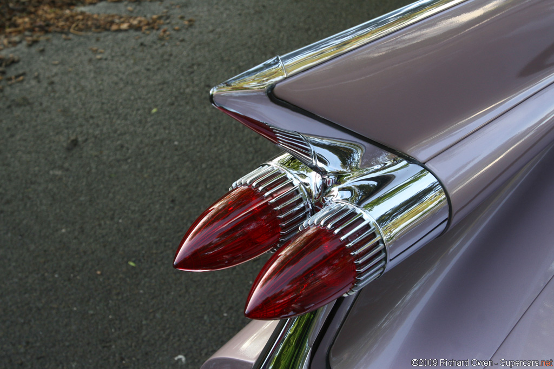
How far does the red bullet taillight at (x=245, y=221) lie from the point of view of this shot in cm? Digits only. 72.8
How far does the ribbed chrome trim at (x=356, y=239) lie from the point of view of this shot in cm? Digits only. 65.1
How far does the taillight lens at (x=318, y=263) lie from the point of view of this shot in cm? Digits only. 66.0
How far does the surface at (x=382, y=148) lie from the point of view of this shot in cm? Digits only. 68.7
